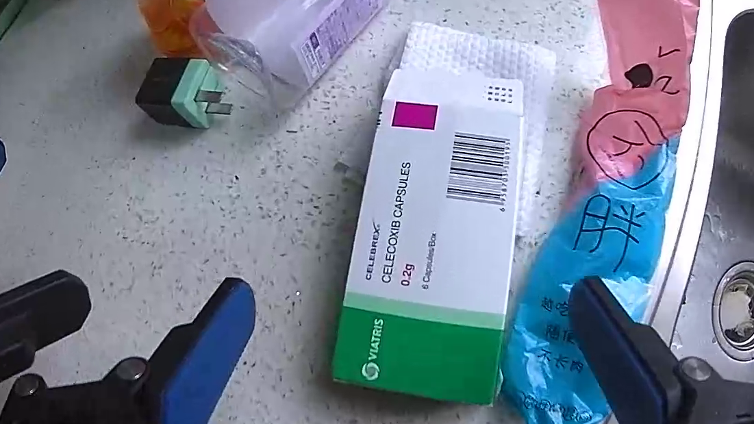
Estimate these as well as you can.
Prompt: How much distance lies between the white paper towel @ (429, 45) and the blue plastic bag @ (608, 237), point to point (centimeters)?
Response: Around 12.0 cm.

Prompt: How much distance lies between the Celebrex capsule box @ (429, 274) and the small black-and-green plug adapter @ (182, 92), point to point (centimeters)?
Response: Around 14.5 cm.

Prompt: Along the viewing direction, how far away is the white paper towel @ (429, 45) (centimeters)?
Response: It's roughly 19.7 cm from the lens.

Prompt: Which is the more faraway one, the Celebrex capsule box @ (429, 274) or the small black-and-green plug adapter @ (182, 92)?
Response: The small black-and-green plug adapter is more distant.

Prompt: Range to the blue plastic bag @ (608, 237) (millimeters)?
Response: I'd estimate 144 mm.

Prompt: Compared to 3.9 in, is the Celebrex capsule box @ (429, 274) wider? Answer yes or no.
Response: No

